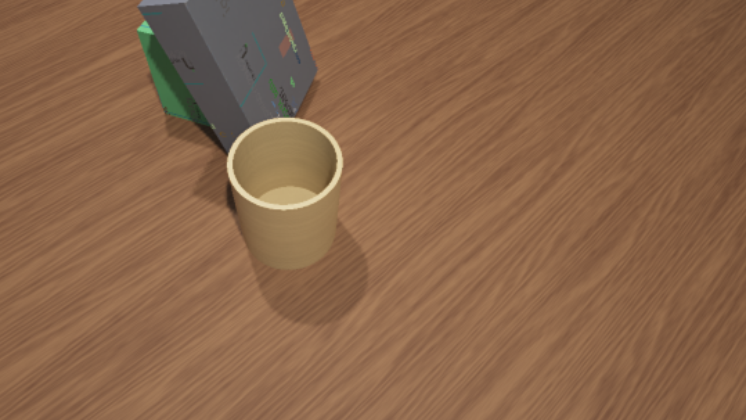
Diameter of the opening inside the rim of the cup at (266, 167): 4.9 cm
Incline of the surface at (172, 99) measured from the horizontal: 90°
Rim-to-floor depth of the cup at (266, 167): 5.6 cm
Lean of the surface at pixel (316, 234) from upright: 1°
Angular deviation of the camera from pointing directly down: 32°
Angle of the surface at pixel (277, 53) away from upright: 19°
